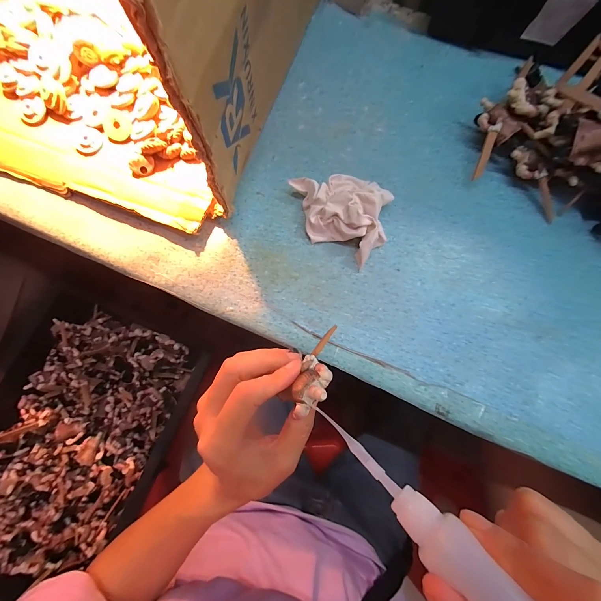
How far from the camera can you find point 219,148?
20.5cm

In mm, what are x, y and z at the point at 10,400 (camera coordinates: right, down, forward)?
(-495, 170, 468)

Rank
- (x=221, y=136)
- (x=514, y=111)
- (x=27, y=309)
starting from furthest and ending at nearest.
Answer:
(x=27, y=309)
(x=514, y=111)
(x=221, y=136)

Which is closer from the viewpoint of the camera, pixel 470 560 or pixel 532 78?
pixel 470 560

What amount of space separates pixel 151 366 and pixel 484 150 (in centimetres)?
55.2

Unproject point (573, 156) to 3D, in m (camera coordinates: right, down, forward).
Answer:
(0.245, -0.129, 0.246)

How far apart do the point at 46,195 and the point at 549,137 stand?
0.49 m

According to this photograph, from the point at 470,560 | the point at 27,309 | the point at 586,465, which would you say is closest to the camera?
the point at 470,560

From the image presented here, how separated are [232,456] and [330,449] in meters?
0.41

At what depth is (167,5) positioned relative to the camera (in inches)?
4.62

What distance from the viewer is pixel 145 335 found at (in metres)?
0.49

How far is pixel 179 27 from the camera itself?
128mm

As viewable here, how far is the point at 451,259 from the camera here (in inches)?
10.54

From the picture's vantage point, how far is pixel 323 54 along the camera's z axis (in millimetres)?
317

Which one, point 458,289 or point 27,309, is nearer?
point 458,289

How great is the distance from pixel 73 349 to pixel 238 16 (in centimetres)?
53.6

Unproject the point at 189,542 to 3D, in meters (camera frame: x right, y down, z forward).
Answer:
(-0.095, 0.207, 0.234)

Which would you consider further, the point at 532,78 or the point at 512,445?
the point at 532,78

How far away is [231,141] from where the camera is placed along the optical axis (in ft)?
0.74

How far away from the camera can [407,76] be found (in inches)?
12.37

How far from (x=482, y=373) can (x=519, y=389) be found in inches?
1.27

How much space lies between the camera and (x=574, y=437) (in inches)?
9.13

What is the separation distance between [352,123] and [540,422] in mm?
341
